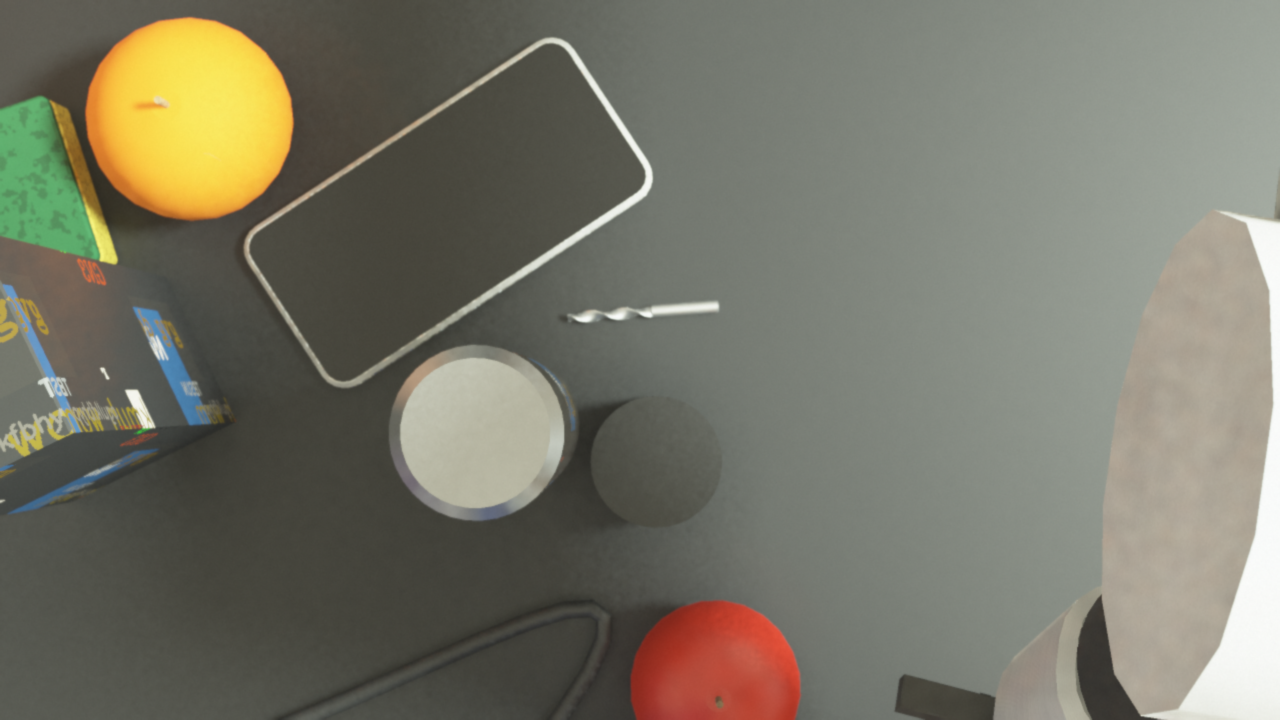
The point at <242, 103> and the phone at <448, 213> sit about 8.9 cm from each other.
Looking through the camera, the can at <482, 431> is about 52.7 cm away.
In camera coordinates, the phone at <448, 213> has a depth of 65.5 cm.
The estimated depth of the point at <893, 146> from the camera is 66.3 cm.
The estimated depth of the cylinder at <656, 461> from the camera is 61.9 cm.
